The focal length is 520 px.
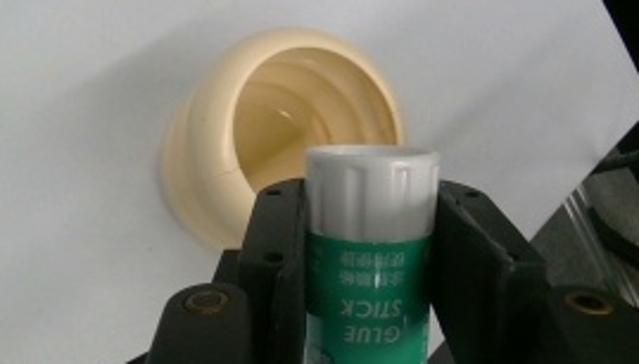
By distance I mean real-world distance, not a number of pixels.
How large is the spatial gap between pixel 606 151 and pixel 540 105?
0.305 feet

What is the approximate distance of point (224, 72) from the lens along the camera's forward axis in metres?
0.207

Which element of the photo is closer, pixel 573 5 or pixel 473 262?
pixel 473 262

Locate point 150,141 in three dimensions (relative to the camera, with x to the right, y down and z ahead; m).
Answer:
(-0.091, -0.021, 0.283)

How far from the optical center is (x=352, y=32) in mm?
350

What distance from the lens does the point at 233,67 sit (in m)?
0.207

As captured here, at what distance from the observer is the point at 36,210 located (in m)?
0.254

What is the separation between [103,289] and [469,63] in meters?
0.299

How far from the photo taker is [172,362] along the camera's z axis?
60 millimetres

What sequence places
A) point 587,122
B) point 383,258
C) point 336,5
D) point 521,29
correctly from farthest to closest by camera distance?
point 587,122 > point 521,29 > point 336,5 > point 383,258

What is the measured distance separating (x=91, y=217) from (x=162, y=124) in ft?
0.203

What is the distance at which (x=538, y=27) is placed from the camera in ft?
1.439

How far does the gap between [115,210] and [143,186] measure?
1.9 centimetres

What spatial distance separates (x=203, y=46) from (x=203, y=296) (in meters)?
0.253

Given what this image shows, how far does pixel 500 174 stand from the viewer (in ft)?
1.308

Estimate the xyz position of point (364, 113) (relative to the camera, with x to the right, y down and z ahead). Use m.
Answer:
(0.022, -0.033, 0.254)

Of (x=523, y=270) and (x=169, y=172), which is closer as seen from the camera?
(x=523, y=270)

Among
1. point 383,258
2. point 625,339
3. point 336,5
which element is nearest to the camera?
point 625,339

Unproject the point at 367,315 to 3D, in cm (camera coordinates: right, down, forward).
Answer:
(0.8, 2.2, 8.4)

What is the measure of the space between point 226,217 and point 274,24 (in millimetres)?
161

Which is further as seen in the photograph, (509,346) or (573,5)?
(573,5)

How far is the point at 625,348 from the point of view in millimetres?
61

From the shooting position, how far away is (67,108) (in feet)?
0.873
